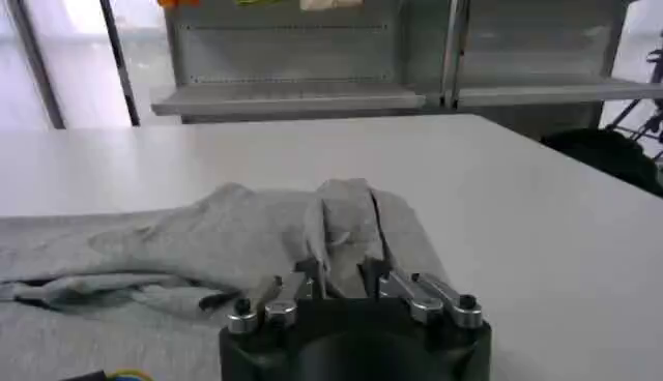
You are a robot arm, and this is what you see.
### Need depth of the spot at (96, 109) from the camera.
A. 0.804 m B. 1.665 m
B

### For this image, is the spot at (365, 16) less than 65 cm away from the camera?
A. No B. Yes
A

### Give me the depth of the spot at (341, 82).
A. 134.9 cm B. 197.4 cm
A

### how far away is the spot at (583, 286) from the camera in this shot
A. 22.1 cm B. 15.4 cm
A

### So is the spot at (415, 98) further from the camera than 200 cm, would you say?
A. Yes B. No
B

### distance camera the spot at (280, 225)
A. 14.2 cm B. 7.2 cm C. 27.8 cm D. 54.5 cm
C

